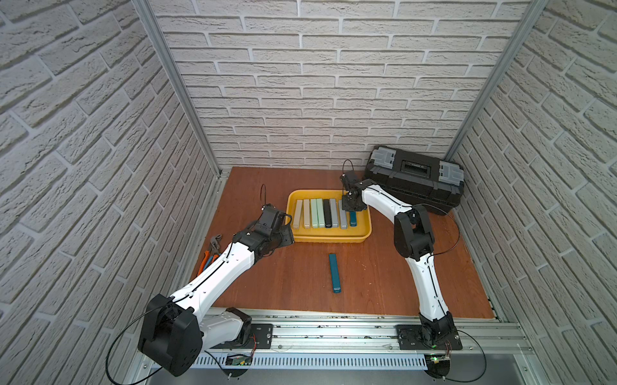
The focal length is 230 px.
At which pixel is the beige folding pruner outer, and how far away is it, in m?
(298, 205), 1.057 m
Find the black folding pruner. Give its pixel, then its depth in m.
(326, 204), 1.062 m
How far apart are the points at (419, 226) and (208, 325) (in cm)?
59.0
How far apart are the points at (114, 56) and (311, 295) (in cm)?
92.3
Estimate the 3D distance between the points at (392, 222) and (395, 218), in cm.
1.6
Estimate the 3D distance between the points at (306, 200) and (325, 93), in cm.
46.4
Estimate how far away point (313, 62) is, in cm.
85.2
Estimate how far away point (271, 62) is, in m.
0.85
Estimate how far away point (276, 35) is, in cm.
78.2
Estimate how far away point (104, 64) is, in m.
0.59
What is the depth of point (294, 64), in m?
0.86
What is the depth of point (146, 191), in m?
0.74
